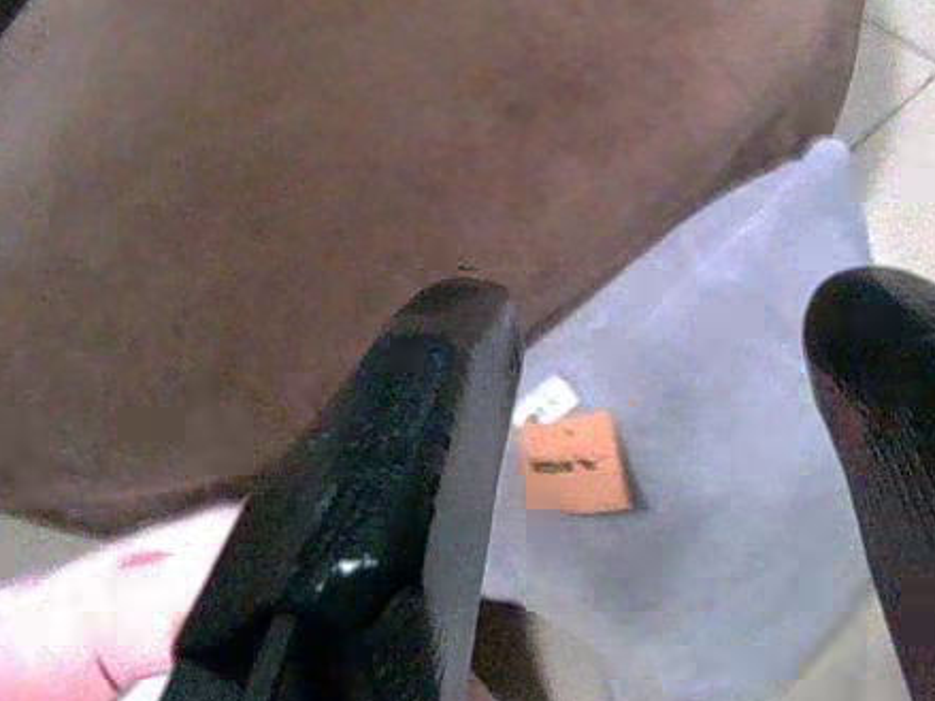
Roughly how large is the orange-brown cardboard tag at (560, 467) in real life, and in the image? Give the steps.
Real size ≈ 4.4 cm
Edge pixels: (524, 473), (621, 459)
Apparent size = √((621 − 524)² + (473 − 459)²) = 98 px
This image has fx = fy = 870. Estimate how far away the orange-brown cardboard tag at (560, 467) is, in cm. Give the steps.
Depth = focal length × real size / apparent size = 870 × 4.4 / 98 = 39.1 cm
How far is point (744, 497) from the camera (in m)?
0.421
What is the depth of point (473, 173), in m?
0.454
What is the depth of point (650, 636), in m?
0.449
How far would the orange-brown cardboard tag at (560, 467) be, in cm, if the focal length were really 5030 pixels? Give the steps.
Depth = focal length × real size / apparent size = 5030 × 4.4 / 98 = 225.8 cm
